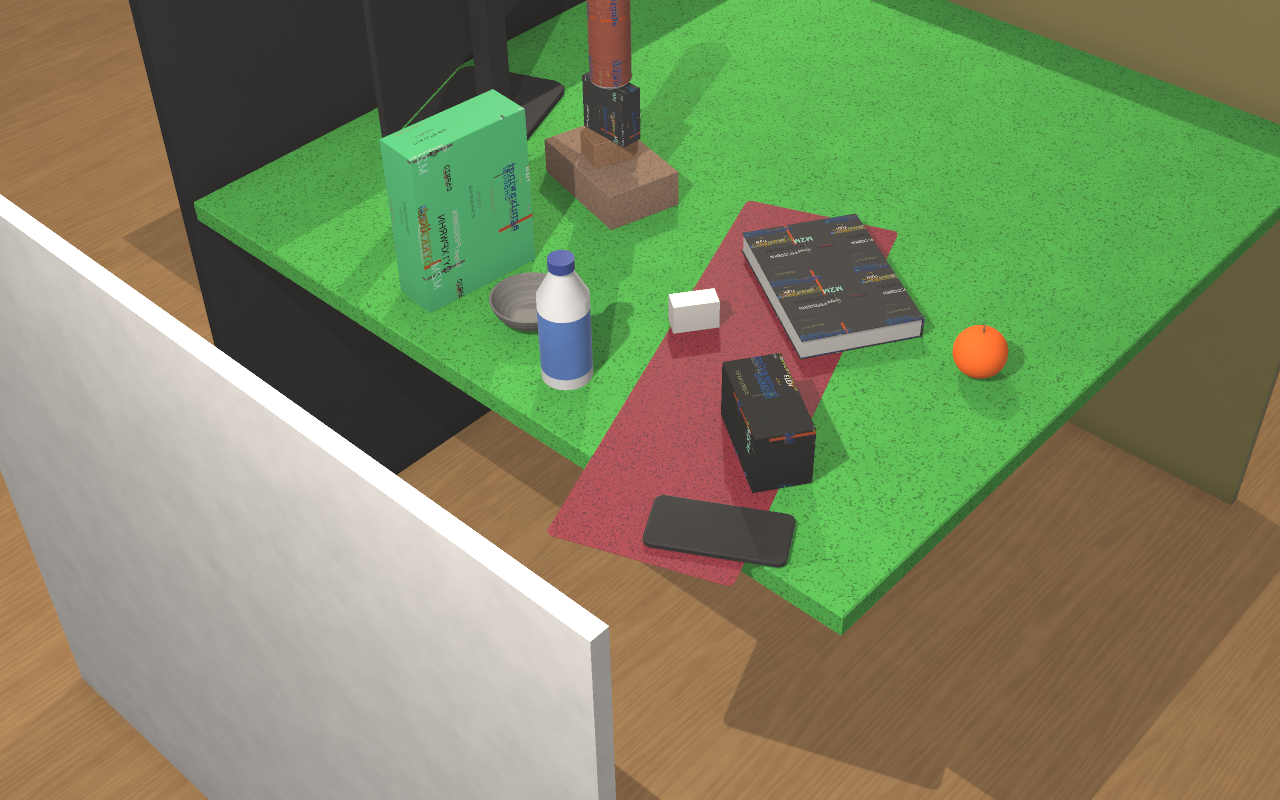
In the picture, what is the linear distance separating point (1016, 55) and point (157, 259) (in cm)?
173.4

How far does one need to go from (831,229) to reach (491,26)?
1.786 feet

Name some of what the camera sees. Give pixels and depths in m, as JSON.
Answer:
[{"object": "book", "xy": [831, 286], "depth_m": 1.882}, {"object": "box", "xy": [612, 111], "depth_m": 1.985}]

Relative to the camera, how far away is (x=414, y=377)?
2.590m

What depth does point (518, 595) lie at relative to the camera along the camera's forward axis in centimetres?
119.0

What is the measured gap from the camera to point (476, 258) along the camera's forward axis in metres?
1.904

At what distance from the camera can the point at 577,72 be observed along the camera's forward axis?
2.322 meters

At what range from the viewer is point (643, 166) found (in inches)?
80.24

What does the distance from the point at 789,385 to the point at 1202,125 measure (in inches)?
35.02

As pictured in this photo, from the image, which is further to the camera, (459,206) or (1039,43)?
(1039,43)

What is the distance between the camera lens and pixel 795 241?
76.82 inches

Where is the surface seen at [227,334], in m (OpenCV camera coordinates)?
(-0.585, -0.093, 2.234)

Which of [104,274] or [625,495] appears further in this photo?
[625,495]

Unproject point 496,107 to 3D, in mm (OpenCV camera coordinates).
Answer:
(-167, -341, 1835)

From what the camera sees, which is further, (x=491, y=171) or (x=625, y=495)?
(x=491, y=171)

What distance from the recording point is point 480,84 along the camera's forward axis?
216.7 cm

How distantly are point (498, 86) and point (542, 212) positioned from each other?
0.239m

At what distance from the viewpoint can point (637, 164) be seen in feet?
6.699
